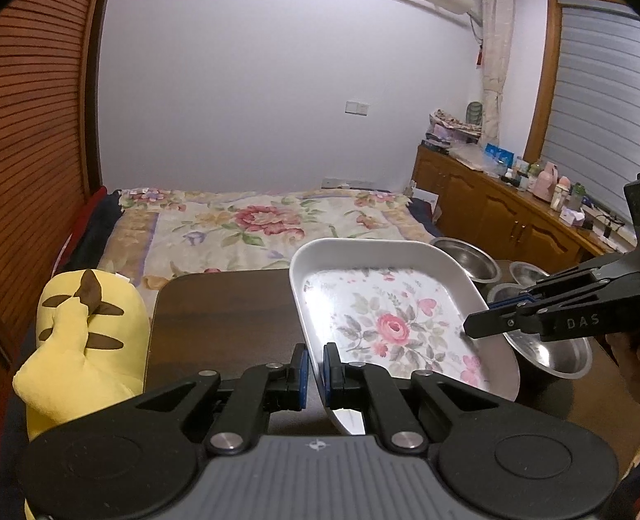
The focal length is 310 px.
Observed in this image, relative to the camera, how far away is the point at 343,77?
1.889 metres

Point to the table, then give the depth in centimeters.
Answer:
[230,315], 34.2 centimeters

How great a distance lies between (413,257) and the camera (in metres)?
0.244

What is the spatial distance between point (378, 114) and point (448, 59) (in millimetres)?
828

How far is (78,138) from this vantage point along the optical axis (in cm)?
76.9

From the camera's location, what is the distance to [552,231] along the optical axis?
3.992ft

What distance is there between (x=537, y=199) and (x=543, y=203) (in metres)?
0.062

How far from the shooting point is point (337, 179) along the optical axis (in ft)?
7.576

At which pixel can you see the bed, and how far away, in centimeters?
[250, 225], 113.4 centimeters

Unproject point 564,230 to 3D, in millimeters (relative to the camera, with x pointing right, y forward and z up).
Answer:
(1193, 1144, 168)

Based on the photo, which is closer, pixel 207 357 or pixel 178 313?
pixel 207 357

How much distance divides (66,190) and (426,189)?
2.304 metres

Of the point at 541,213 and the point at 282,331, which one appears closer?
the point at 282,331

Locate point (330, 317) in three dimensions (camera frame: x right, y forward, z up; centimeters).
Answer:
(0.6, 19.3, -3.7)

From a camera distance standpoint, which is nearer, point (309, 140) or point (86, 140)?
point (86, 140)

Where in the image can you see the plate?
[382,319]

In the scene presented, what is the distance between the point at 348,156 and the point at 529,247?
1.437 meters

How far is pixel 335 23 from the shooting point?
1.641 meters

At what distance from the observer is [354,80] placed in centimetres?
191.4

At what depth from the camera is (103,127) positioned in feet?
5.111

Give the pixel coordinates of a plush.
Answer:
(84, 335)
